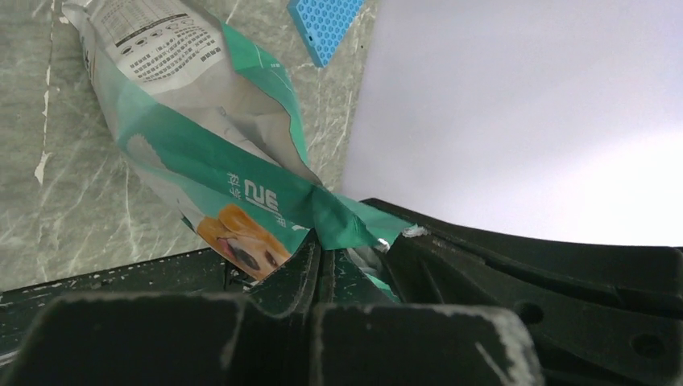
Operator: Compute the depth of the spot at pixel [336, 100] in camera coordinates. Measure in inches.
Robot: 29.0 in.
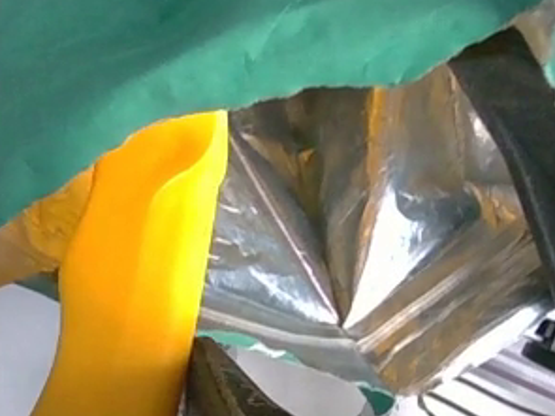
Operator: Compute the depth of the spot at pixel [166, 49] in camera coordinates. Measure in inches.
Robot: 4.2 in.
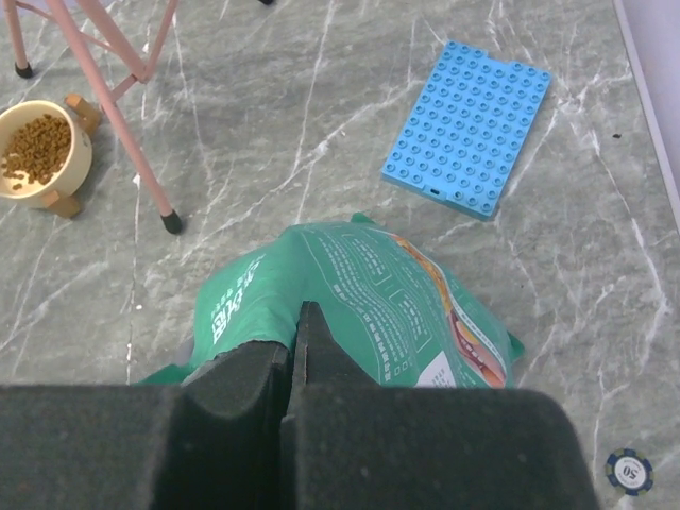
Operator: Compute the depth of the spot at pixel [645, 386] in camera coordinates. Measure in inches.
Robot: 18.2 in.
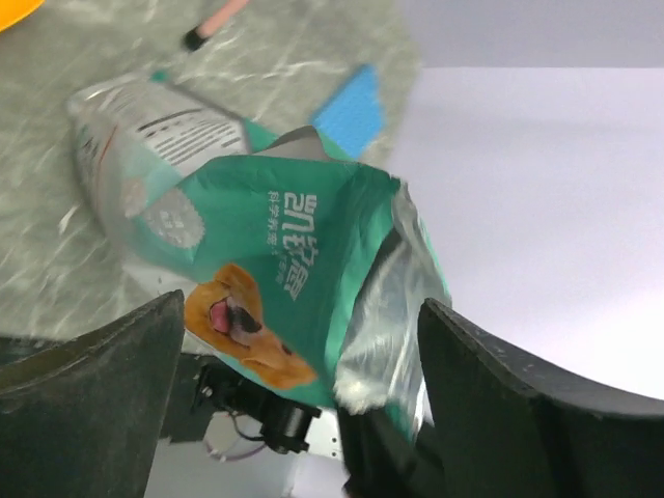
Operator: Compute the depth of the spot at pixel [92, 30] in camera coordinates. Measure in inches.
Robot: 16.1 in.
